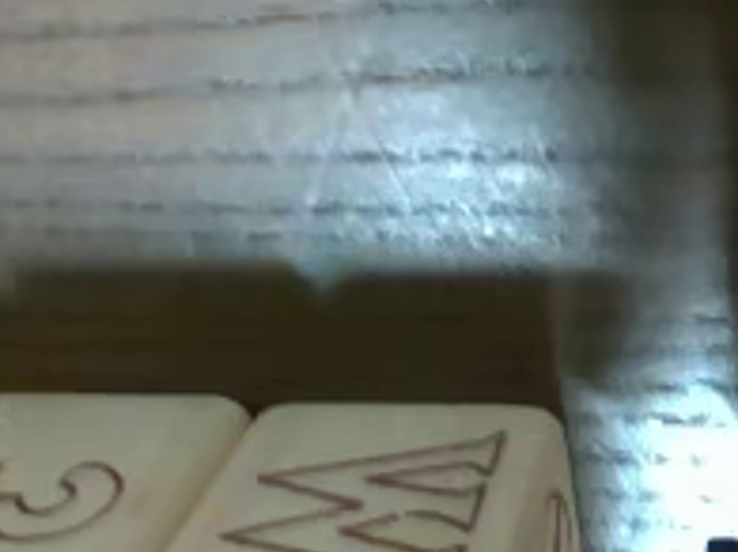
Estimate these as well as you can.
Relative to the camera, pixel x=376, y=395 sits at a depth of five inches.
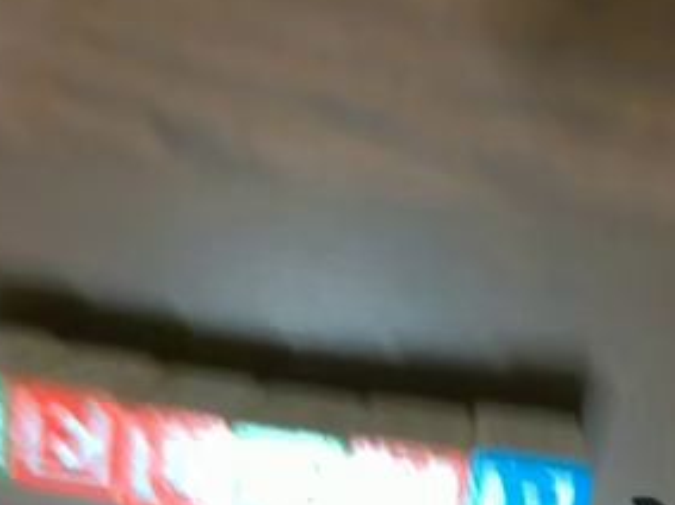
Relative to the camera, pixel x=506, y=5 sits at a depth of eight inches.
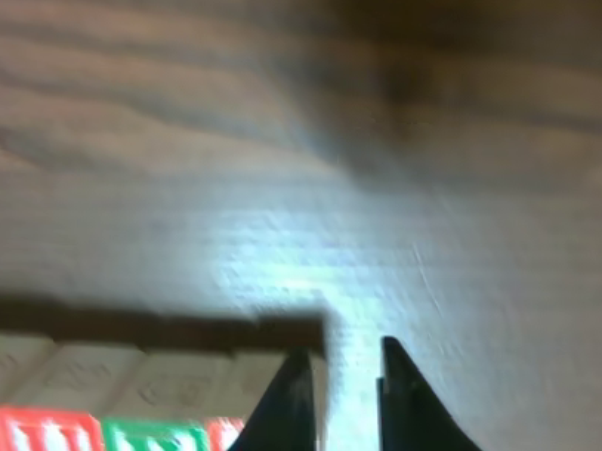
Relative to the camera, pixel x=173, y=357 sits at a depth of six inches.
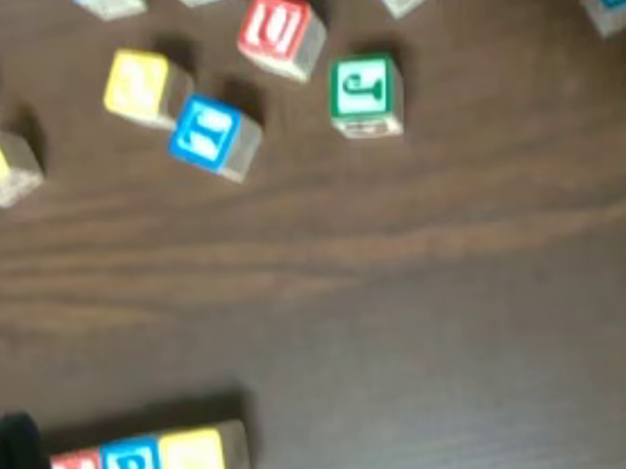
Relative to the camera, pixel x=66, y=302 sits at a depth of sixteen inches.
